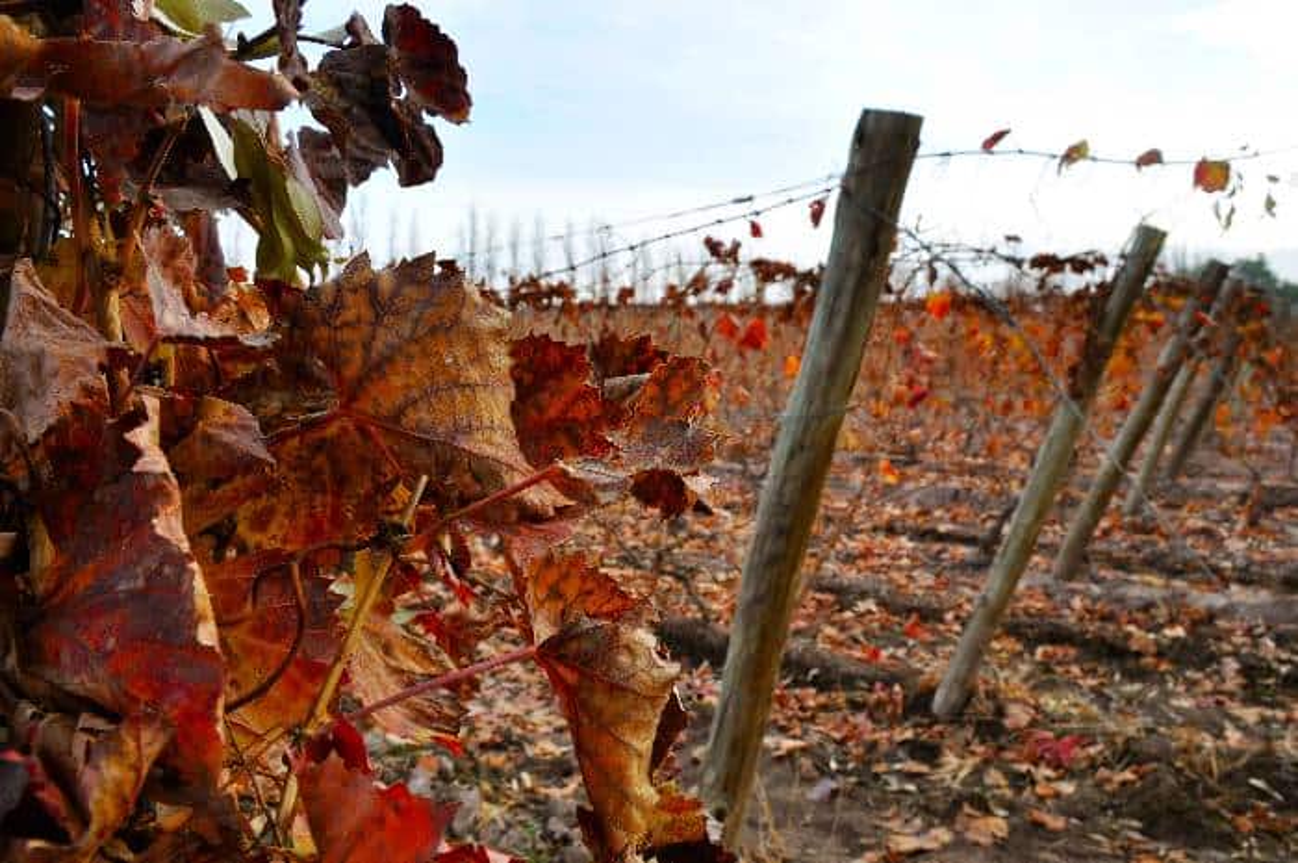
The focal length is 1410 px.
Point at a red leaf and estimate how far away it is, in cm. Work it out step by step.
Pixel: (156, 75)
Edges: (30, 64), (295, 90)
Span in pixels = √((295 - 30)² + (90 - 64)²) = 266 px
Actual span ≈ 8.2 cm
Distance from the camera = focal length · actual span / span in pixels = 1410 · 8.2 / 266 = 43.5 cm
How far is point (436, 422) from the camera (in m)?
0.518
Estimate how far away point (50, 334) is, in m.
0.453
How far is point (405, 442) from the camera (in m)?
0.525
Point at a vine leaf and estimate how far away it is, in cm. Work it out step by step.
Pixel: (130, 598)
Edges: (104, 431), (193, 784)
Span in pixels = √((193 - 104)² + (784 - 431)²) = 364 px
Actual span ≈ 10.9 cm
Distance from the camera = focal length · actual span / span in pixels = 1410 · 10.9 / 364 = 42.2 cm
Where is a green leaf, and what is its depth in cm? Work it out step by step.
Pixel: (279, 210)
Edges: (241, 119), (308, 273)
Span in pixels = √((308 - 241)² + (273 - 119)²) = 168 px
Actual span ≈ 7.0 cm
Distance from the camera = focal length · actual span / span in pixels = 1410 · 7.0 / 168 = 58.8 cm
